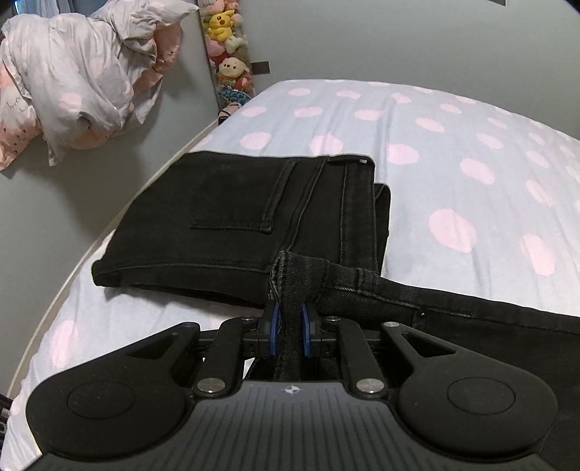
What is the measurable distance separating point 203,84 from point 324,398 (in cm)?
174.6

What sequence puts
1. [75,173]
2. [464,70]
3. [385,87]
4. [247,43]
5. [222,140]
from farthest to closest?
[247,43]
[464,70]
[75,173]
[385,87]
[222,140]

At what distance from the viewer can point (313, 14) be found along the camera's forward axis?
44.25 inches

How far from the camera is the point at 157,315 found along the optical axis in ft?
0.843

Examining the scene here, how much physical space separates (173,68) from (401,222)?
56.51 inches

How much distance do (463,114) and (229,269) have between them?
2.229 ft

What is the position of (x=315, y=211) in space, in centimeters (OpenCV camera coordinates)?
(2.3, -2.6, 24.8)

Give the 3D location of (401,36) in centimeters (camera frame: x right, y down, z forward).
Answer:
(60.7, -110.5, 106.4)

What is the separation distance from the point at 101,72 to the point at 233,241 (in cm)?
87.7

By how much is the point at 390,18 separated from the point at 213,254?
1553mm

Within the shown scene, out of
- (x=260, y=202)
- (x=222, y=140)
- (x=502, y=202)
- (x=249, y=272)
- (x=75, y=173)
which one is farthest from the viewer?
(x=75, y=173)

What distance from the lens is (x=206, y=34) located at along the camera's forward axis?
1.201 meters

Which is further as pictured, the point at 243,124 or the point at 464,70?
the point at 464,70

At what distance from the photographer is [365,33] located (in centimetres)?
112.5

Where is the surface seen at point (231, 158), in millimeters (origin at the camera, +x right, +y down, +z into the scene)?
(-81, -112, 356)

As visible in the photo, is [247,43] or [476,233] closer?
[476,233]

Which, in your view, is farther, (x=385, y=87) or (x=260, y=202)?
(x=385, y=87)

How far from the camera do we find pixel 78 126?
51.8 centimetres

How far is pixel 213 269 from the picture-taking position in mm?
225

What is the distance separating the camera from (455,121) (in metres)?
0.498

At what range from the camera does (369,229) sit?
22.8 cm

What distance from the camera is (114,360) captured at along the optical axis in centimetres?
6.0

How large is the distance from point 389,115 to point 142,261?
0.551 meters
